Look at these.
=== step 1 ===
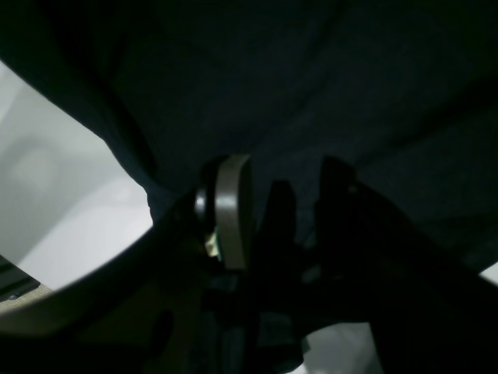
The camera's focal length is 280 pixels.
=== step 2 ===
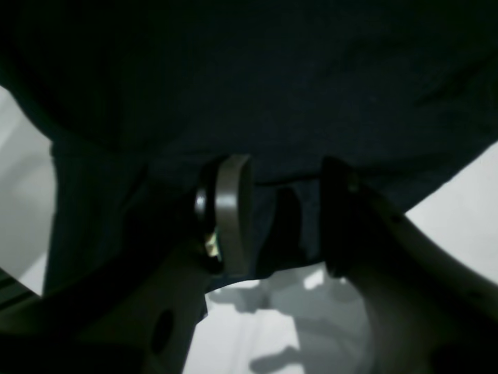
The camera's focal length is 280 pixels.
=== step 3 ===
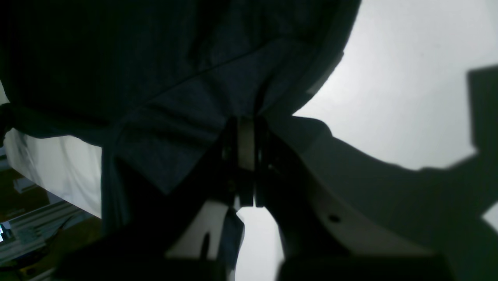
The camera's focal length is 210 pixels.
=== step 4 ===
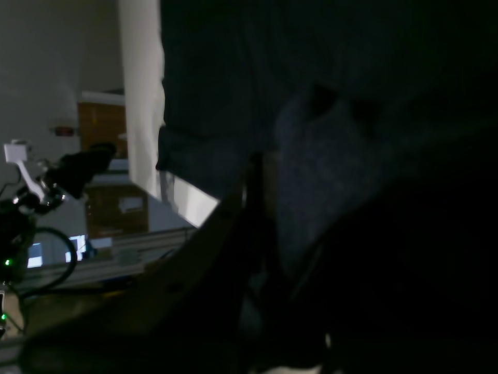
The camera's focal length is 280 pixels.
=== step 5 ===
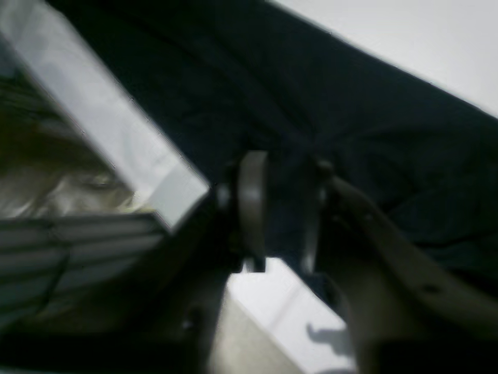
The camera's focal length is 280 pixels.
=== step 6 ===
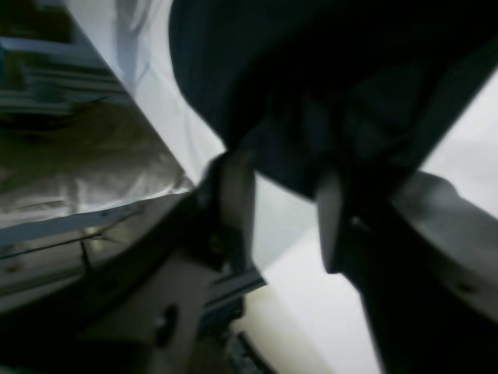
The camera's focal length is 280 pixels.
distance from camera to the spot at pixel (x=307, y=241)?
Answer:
Somewhere near 0.201 metres.
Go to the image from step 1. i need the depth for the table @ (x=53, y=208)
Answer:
0.256 metres or so.
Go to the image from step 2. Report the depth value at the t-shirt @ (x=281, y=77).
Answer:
Somewhere near 0.203 metres.
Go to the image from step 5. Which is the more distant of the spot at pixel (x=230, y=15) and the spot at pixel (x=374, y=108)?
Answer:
It's the spot at pixel (x=230, y=15).
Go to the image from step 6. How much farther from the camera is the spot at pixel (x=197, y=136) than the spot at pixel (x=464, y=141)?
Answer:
Looks like 0.167 metres.
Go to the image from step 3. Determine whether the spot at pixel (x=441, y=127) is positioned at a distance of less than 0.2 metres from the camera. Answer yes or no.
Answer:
Yes
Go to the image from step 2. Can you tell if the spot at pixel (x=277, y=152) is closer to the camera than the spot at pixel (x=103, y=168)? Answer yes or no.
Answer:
Yes
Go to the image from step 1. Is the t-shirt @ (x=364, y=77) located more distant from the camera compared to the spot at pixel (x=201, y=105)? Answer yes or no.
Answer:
No
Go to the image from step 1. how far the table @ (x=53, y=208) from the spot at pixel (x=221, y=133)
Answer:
0.155 metres
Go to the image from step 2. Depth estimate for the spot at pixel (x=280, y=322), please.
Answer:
About 0.220 metres from the camera.
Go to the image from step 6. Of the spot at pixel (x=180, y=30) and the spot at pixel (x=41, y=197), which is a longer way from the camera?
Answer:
The spot at pixel (x=41, y=197) sits farther back.
